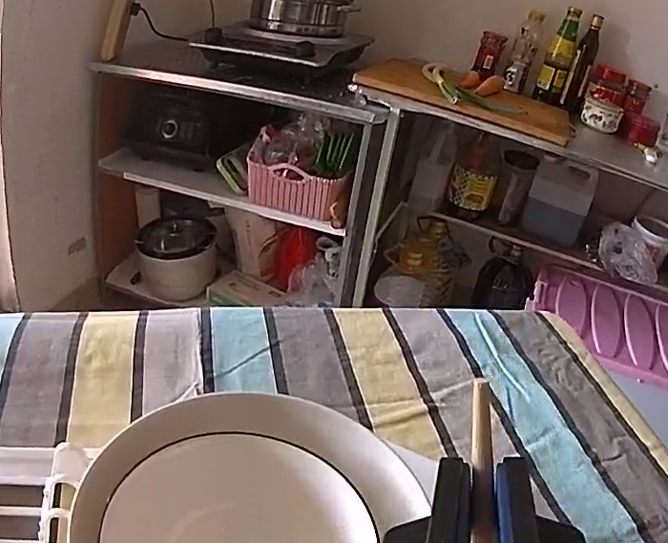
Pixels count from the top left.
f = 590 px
What's the extra depth of point (116,159) beyond the white plate at (246,525) in millimeters? Roughly is fine. Digits only.
Answer: 1189
What's the extra depth of point (120,219) beyond the striped tablecloth at (265,353) in millimeters? Roughly is fine. Digits only.
Answer: 1127
What's the extra depth of point (665,431) beyond point (611,540) in millimeters? Roughly is fine. Digits only.
Answer: 844
What's the extra depth of point (114,198) beyond point (375,88) in millimeters? Roughly is fine. Digits only.
Answer: 400
